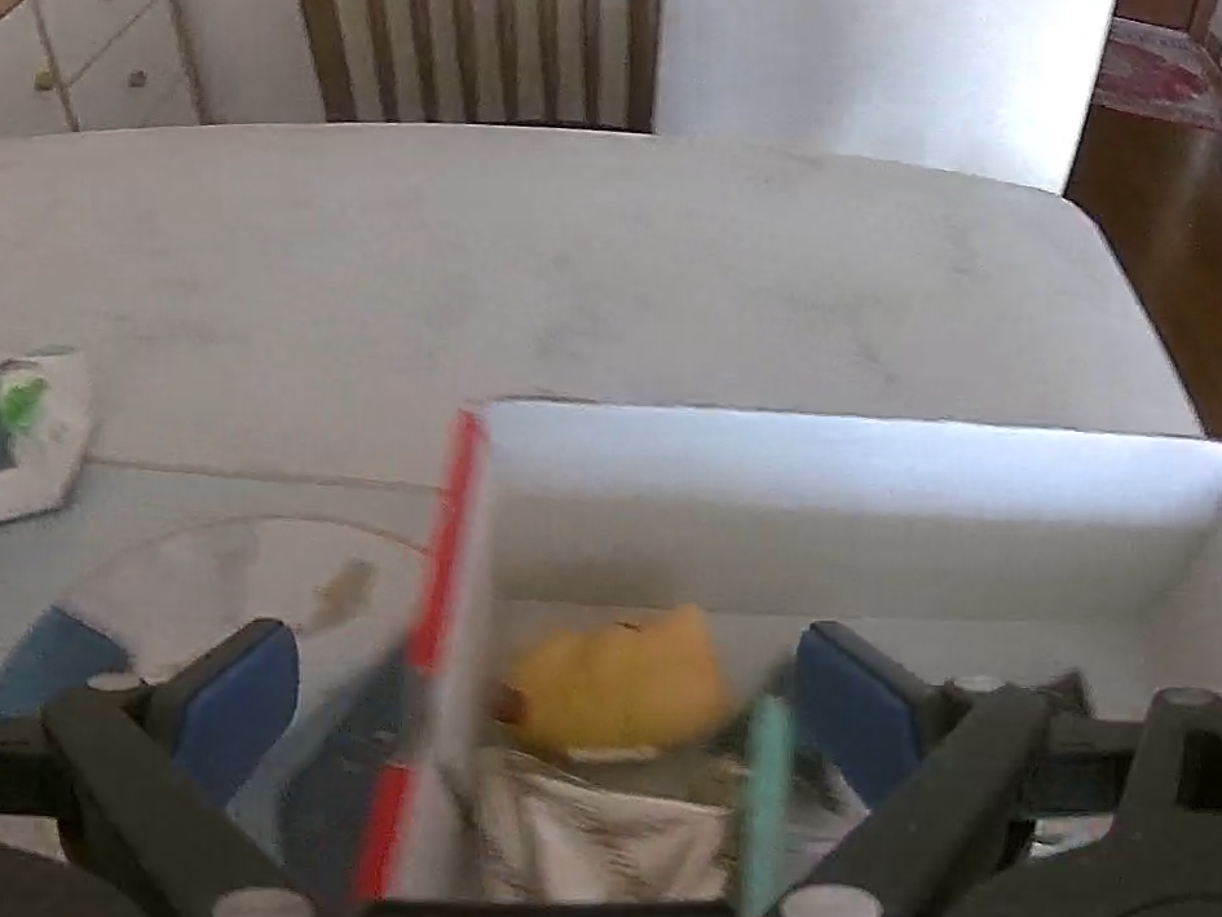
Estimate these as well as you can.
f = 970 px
[INFO] the yellow toy at (625, 673) depth estimate: 29.7 cm
[INFO] greater camera distance (the pale table at (444, 252), the red-edged white box at (845, 485)): The pale table
[INFO] the yellow toy at (625, 673) span across: 4.4 cm
[INFO] direct distance the yellow toy at (625, 673)–the pale table at (444, 252): 29.6 cm
[INFO] the yellow toy at (625, 673) length: 7.3 cm
